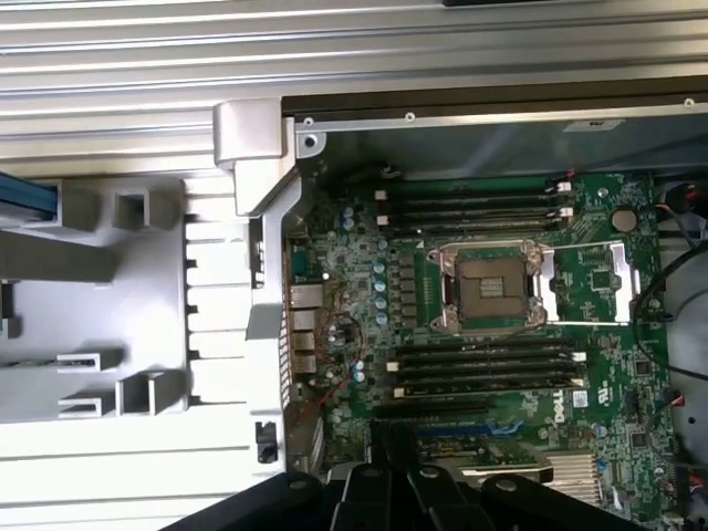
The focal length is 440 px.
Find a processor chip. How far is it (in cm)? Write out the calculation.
Location: (490, 282)
Edges: (458, 289), (525, 286)
Apparent span = sqrt((525 - 458)^2 + (289 - 286)^2) = 67 px
Actual span ≈ 5.6 cm
Depth = focal length * actual span / apparent span = 440 * 5.6 / 67 = 36.8 cm
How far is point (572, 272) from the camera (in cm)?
36.3
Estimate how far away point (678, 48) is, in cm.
38.4
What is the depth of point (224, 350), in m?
0.38
